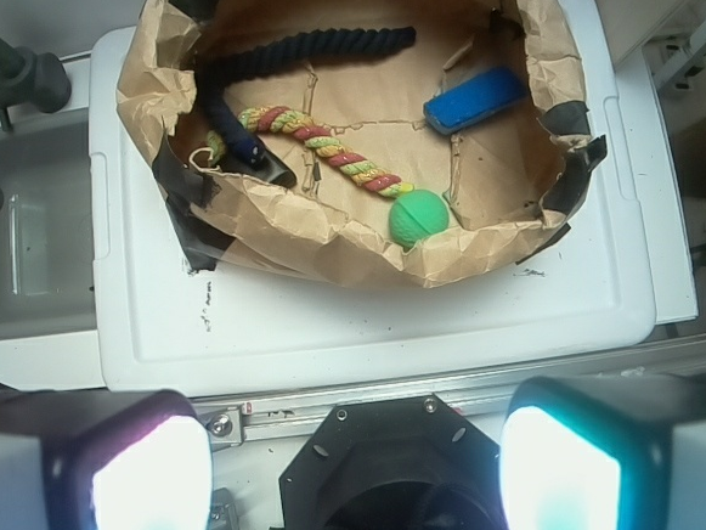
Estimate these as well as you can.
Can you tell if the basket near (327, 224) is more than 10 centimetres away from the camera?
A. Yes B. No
A
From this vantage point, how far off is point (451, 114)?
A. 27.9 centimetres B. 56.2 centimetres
A
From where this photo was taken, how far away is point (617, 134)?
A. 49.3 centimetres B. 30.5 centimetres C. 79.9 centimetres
B
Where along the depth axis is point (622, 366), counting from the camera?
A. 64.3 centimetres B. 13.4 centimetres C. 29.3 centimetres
C
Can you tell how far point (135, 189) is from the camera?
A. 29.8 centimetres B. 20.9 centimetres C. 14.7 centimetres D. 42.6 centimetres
A
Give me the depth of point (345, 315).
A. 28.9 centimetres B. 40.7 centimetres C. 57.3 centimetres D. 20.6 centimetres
A
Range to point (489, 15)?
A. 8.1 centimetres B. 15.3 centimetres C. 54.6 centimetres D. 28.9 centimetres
D
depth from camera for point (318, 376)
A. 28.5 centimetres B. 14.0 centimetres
A
